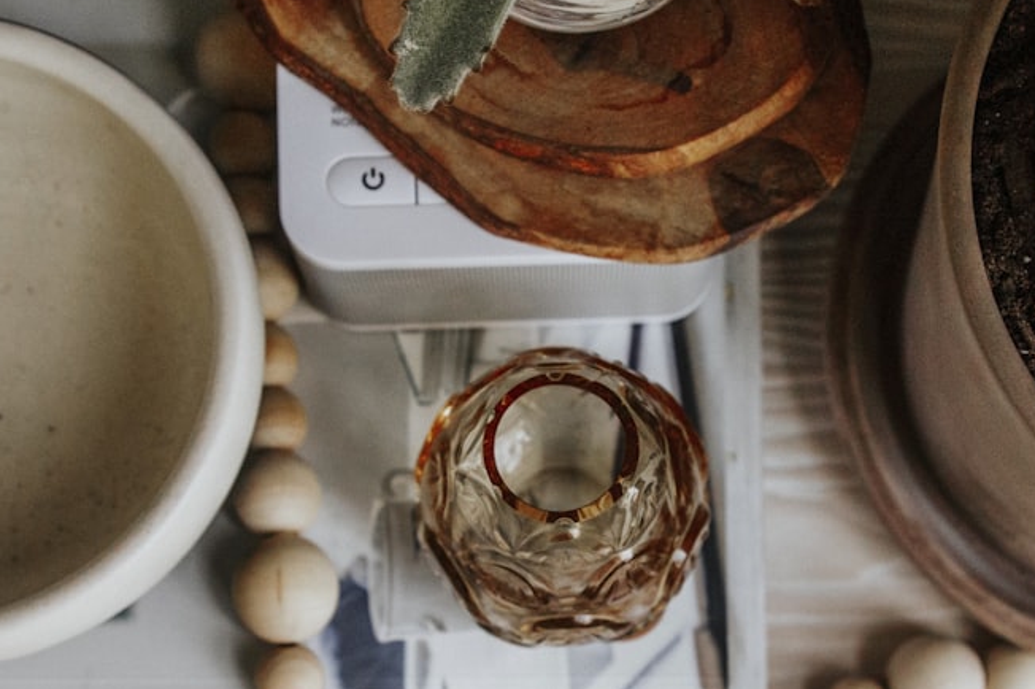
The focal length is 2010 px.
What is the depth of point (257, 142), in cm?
53.0
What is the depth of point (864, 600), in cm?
56.9
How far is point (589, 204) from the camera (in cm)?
47.1
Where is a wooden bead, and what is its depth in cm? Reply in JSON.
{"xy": [286, 589], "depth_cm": 51.4}
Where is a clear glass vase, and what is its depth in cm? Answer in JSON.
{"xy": [564, 499], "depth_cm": 53.2}
